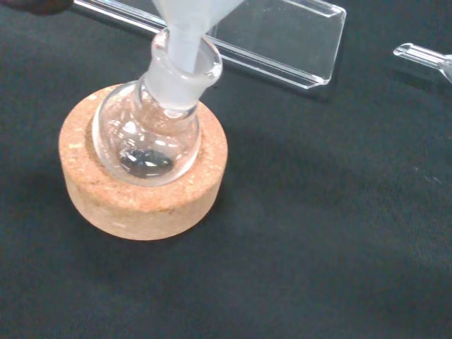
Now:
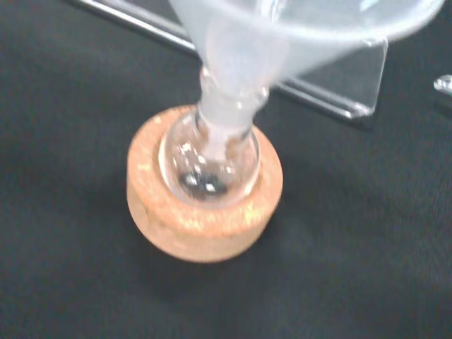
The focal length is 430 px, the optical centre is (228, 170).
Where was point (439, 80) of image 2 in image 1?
[399, 48]
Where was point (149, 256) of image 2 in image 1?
[90, 238]
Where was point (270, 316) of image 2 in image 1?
[218, 292]
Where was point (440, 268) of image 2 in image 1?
[398, 234]
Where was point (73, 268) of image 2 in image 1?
[8, 255]
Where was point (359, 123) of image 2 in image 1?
[315, 94]
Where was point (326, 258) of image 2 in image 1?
[279, 231]
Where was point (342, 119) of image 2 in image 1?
[297, 90]
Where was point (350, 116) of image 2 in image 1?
[305, 87]
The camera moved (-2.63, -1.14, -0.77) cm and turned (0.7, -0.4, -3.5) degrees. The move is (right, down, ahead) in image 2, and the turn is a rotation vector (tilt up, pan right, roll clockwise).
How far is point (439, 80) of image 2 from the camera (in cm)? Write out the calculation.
In image 1: (399, 48)
Lens distortion: small
Without the rotation = (399, 48) rotated by (-0.7, 0.4, 3.5) degrees = (409, 64)
Disparity in x = 409 - 439 = -30 px
Pixels from centre = 409 - 228 = 181 px
Depth = (focal length * move right - pixels from centre * move ahead) / disparity = (430 * (-2.63) - 181 * (-0.77)) / (-30) = (-1130.9 - (-139.37)) / (-30) = -991.53 / (-30) = 33.1 cm
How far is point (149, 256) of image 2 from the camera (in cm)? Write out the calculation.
In image 1: (90, 238)
Lens distortion: small
Without the rotation = (90, 238) rotated by (-0.7, 0.4, 3.5) degrees = (89, 235)
Disparity in x = 89 - 149 = -60 px
Pixels from centre = 89 - 228 = -139 px
Depth = (focal length * move right - pixels from centre * move ahead) / disparity = (430 * (-2.63) - (-139) * (-0.77)) / (-60) = (-1130.9 - 107.03) / (-60) = -1237.93 / (-60) = 20.6 cm
